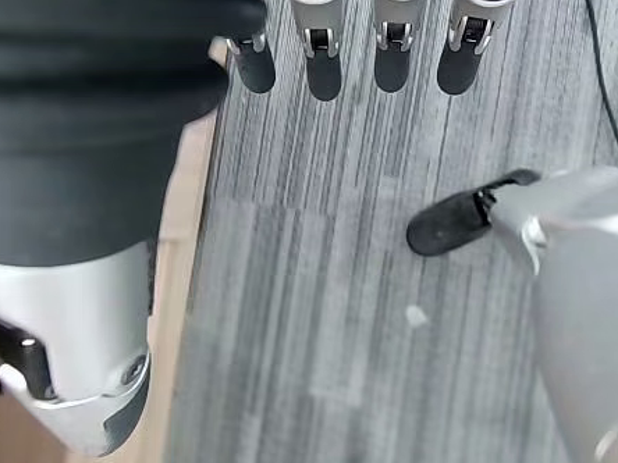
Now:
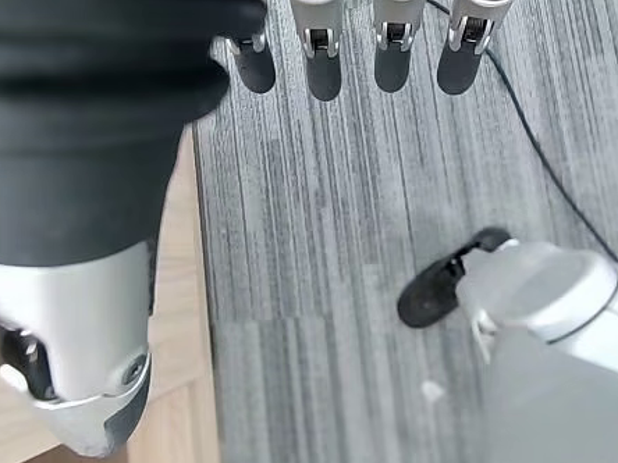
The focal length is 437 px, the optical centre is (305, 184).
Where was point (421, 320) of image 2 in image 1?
[427, 248]
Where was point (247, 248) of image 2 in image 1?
[265, 129]
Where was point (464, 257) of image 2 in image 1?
[494, 191]
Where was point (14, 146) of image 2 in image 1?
on the gripper
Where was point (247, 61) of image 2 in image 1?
on the gripper
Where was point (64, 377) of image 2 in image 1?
on the gripper
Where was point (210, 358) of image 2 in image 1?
[198, 228]
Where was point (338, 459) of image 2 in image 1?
[302, 356]
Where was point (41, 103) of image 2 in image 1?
on the gripper
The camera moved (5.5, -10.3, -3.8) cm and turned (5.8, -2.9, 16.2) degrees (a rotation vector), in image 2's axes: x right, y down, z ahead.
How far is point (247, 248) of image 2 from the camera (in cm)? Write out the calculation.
In image 1: (265, 129)
Lens distortion: small
Corrected for the turn = (265, 129) rotated by (-5.8, 2.9, -16.2) degrees = (280, 183)
Shift in y = 183 - 248 = -65 px
Pixels from centre = 183 - 184 = -1 px
Depth = (focal length · move down - pixels from centre · move ahead) / shift = (437 · (-10.3) - (-1) · (-3.8)) / (-65) = (-4501.1 - 3.8) / (-65) = -4504.9 / (-65) = 69.3 cm
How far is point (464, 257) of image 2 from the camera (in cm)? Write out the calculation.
In image 1: (494, 191)
Lens distortion: small
Corrected for the turn = (494, 191) rotated by (-5.8, 2.9, -16.2) degrees = (521, 178)
Shift in y = 178 - 257 = -79 px
Pixels from centre = 178 - 184 = -6 px
Depth = (focal length · move down - pixels from centre · move ahead) / shift = (437 · (-10.3) - (-6) · (-3.8)) / (-79) = (-4501.1 - 22.8) / (-79) = -4523.9 / (-79) = 57.3 cm
